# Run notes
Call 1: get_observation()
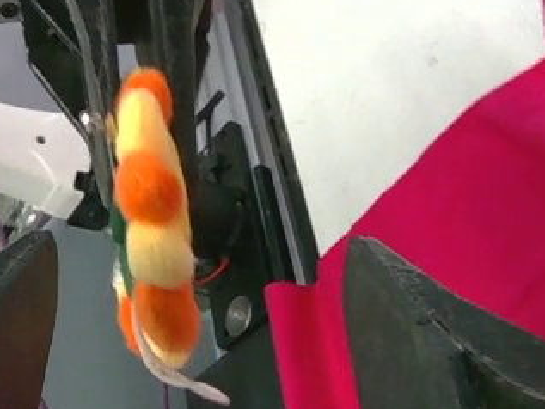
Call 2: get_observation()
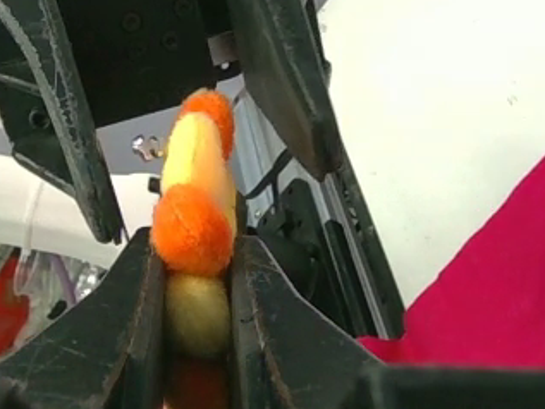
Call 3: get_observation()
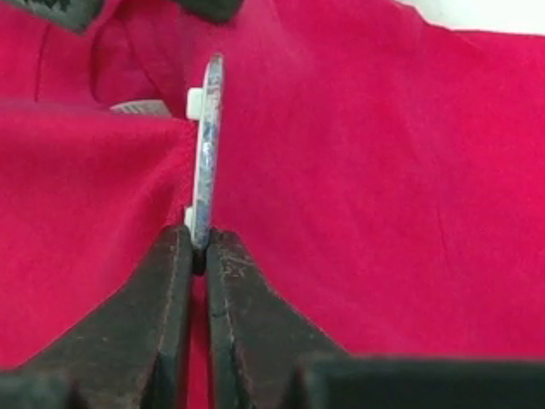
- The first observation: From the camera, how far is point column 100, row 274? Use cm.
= 80.8
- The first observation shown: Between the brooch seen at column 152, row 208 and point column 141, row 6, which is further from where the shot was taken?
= point column 141, row 6
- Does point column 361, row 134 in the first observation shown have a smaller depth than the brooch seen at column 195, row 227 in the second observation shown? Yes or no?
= No.
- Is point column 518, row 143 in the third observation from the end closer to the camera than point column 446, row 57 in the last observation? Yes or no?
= No.
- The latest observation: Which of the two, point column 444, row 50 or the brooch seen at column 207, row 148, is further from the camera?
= point column 444, row 50
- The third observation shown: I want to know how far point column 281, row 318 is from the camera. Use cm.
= 9.7
